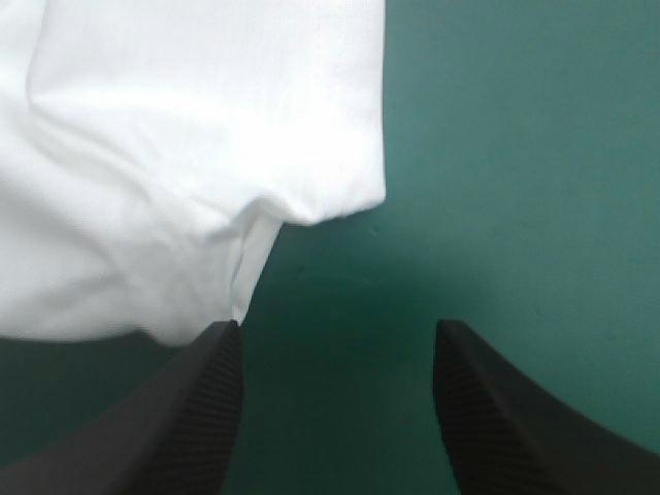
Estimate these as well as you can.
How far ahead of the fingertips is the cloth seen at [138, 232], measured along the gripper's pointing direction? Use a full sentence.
The approach-axis offset between the TCP and the cloth seen at [138, 232] is 1.2 cm.
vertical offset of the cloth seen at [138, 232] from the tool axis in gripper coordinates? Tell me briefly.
Move 2.7 cm up.
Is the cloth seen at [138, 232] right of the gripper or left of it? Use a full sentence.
To grasp the cloth seen at [138, 232], the jaws have to slide left.
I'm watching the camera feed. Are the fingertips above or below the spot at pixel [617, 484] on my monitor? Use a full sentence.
The fingertips appear above the spot at pixel [617, 484] in the photo.
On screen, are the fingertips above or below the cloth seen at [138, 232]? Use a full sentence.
The fingertips appear below the cloth seen at [138, 232] in the photo.
